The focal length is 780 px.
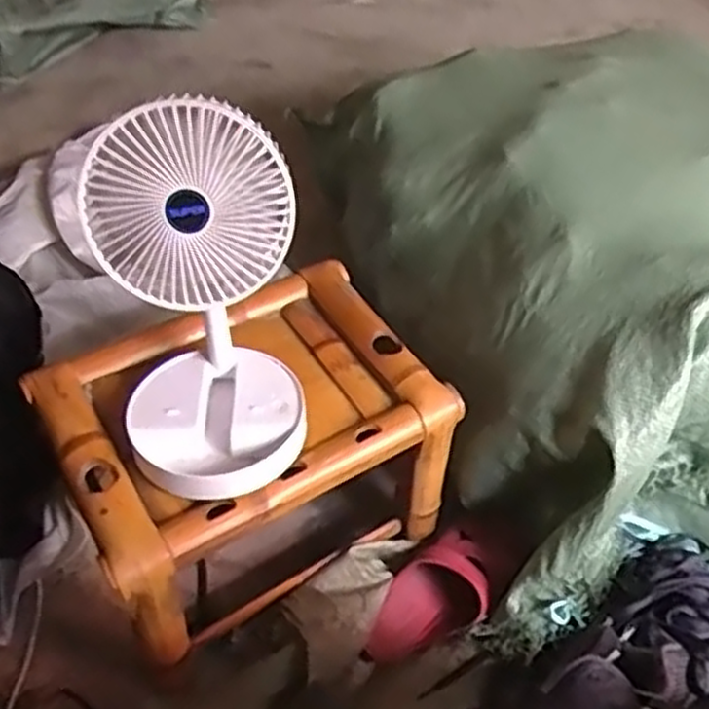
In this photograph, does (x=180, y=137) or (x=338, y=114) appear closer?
(x=180, y=137)

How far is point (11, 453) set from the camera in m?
0.824

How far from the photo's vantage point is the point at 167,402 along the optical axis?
2.421 ft

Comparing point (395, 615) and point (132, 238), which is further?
point (395, 615)

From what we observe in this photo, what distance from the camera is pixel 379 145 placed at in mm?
1089

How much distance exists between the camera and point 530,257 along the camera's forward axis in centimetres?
83.7

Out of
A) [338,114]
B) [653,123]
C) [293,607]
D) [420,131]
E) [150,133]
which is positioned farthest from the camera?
[338,114]

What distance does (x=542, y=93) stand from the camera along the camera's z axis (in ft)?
3.362

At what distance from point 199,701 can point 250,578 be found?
0.554ft

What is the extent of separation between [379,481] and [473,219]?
35.3 cm

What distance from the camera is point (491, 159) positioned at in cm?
94.8

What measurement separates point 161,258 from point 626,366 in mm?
426

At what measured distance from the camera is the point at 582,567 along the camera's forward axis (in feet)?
2.691

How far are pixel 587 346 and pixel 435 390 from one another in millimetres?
152

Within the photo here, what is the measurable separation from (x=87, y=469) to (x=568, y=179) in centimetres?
59.8

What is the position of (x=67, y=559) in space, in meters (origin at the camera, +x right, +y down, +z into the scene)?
(-0.323, 0.231, 0.879)

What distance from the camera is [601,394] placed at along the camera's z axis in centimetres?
72.0

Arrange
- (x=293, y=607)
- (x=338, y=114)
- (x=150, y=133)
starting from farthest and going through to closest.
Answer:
(x=338, y=114)
(x=293, y=607)
(x=150, y=133)

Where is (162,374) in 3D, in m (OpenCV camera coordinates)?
(-0.188, 0.019, 0.760)

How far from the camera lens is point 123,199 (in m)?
0.614

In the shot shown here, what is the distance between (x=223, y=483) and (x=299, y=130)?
839mm

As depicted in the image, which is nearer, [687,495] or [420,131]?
[687,495]

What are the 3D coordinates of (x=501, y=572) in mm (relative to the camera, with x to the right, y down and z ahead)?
(165, 245, 883)
